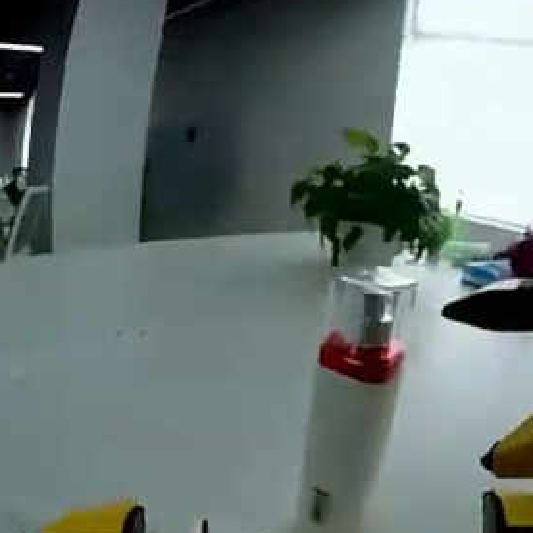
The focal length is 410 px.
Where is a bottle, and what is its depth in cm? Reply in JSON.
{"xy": [355, 389], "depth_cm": 19.6}
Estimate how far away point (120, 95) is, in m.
2.291
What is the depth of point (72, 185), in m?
2.238
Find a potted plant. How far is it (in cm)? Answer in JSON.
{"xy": [385, 195], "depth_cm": 87.3}
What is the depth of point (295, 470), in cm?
29.6
